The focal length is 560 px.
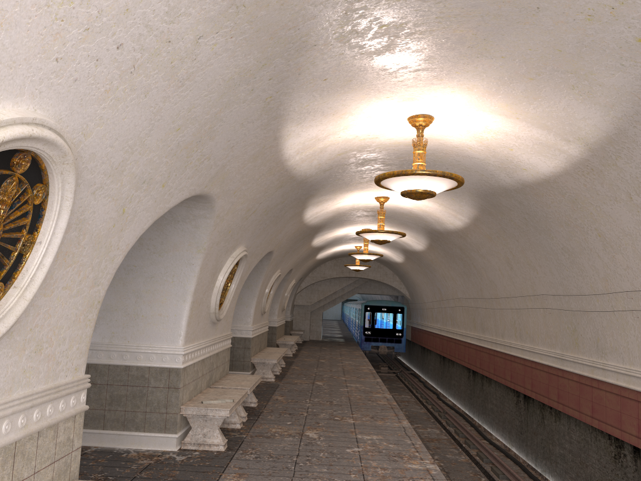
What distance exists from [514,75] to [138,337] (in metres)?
5.13

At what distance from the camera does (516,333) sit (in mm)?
11212

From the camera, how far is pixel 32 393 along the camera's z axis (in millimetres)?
3332

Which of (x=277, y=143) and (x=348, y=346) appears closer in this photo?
(x=277, y=143)

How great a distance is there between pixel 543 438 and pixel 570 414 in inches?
60.9

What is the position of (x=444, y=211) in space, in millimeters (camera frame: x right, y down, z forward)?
(2447, -576, 10989)

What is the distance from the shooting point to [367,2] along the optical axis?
148 inches

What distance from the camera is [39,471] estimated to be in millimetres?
3483

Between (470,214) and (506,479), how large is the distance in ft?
15.3

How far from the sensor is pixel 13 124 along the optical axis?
2364 millimetres

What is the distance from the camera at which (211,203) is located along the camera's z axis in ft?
19.2

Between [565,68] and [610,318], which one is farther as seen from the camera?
[610,318]

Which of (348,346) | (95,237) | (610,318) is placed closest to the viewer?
(95,237)

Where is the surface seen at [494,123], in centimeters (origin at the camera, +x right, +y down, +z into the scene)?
(193, -130, 617)

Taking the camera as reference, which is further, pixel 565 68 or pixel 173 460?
pixel 173 460

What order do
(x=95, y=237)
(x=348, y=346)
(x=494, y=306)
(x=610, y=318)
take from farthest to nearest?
1. (x=348, y=346)
2. (x=494, y=306)
3. (x=610, y=318)
4. (x=95, y=237)

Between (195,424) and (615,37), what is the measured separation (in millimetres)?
5935

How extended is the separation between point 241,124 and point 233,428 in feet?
16.1

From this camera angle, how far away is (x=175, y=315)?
22.4 feet

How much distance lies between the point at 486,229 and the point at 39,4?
917cm

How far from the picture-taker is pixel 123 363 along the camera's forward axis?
22.2 feet

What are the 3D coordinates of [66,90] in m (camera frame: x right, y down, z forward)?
(-1.20, -0.71, 2.63)

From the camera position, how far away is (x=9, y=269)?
3031 mm
